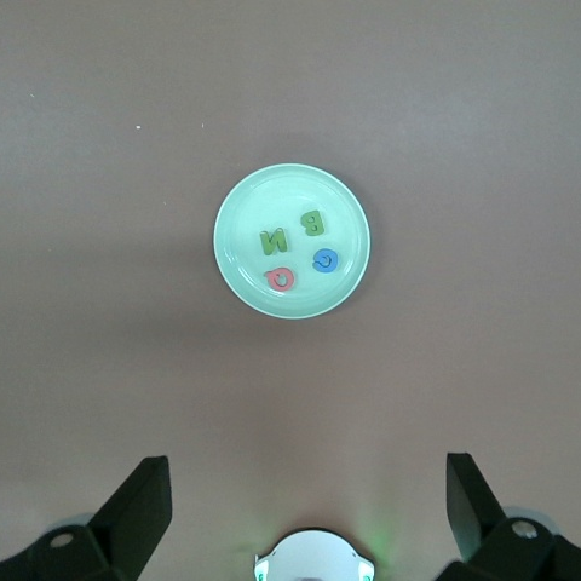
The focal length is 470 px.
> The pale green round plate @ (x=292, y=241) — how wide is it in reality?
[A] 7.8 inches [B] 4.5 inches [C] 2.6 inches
A
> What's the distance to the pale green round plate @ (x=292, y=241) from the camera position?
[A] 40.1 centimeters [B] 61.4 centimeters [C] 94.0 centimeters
B
